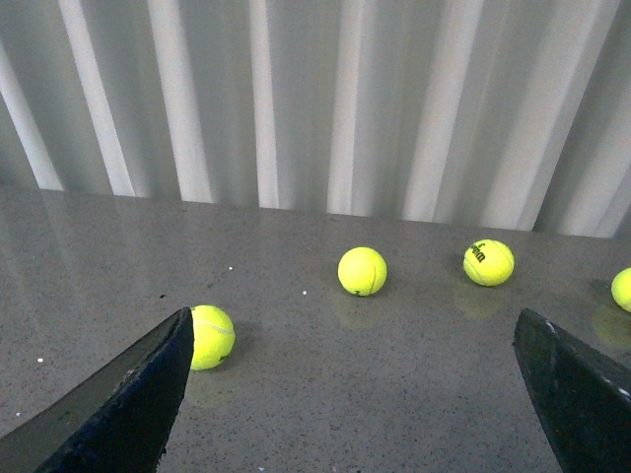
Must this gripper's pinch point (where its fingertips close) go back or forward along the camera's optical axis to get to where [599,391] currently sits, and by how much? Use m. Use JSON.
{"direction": "back", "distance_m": 0.028}

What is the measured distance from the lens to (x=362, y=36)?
58.9 cm

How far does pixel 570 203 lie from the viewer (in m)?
0.734

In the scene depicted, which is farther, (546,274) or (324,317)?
(546,274)

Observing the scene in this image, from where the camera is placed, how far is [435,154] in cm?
68.2

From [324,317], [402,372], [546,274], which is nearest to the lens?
[402,372]

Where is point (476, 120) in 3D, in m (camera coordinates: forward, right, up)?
(0.666, 0.275, 0.207)

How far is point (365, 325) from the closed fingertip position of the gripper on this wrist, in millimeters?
412

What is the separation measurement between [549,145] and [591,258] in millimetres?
209

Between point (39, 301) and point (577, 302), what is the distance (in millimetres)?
746

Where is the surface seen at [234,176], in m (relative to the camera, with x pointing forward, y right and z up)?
(0.777, -0.160, 0.130)

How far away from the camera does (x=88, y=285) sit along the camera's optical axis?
21.43 inches

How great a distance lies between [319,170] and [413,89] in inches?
8.51

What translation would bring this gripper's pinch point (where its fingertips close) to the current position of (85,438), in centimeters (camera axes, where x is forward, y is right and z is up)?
(-4.1, -4.4, -0.9)

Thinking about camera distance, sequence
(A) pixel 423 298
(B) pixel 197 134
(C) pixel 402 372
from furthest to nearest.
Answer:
(B) pixel 197 134 → (A) pixel 423 298 → (C) pixel 402 372

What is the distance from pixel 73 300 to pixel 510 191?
2.389 feet

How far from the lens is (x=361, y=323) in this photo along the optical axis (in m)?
0.504

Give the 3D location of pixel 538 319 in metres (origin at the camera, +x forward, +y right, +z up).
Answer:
(0.092, 0.053, -0.018)

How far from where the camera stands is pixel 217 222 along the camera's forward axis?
0.719 m

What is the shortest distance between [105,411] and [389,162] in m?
0.708

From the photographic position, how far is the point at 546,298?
1.873 ft

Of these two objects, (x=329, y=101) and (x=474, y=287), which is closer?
(x=474, y=287)

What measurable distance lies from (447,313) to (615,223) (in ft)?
1.504

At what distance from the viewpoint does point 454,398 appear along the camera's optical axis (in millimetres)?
411

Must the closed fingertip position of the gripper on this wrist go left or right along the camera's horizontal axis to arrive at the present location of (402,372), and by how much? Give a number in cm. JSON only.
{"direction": "right", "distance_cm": 8.9}

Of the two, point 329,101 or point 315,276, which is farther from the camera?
point 329,101

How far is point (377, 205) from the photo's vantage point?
769 millimetres
